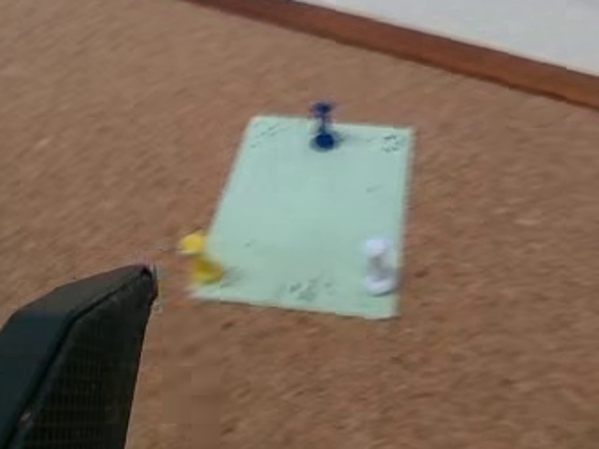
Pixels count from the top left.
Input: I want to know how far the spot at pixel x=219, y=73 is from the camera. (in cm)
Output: 25.0 cm
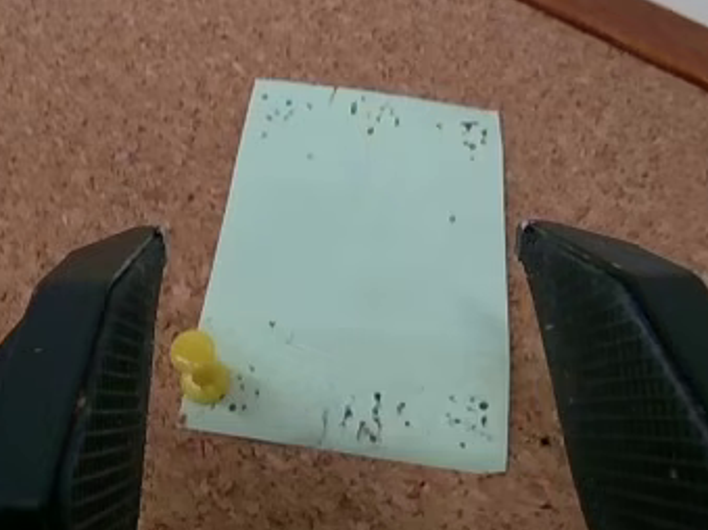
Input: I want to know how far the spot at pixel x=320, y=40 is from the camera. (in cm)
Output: 18.0 cm
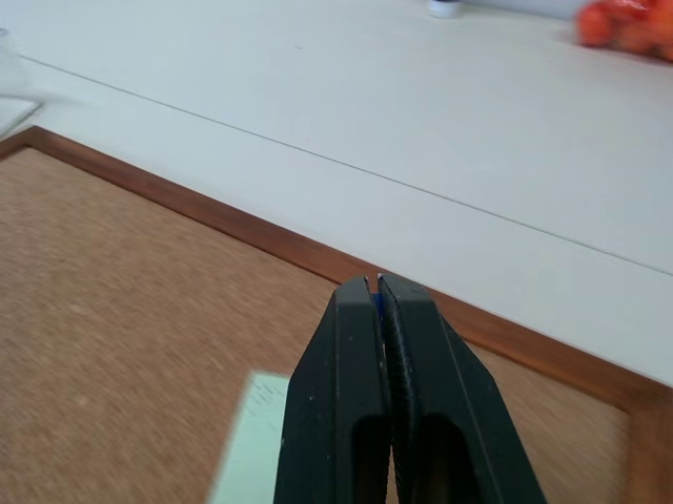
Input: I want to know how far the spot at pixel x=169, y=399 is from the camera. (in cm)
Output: 15.6 cm
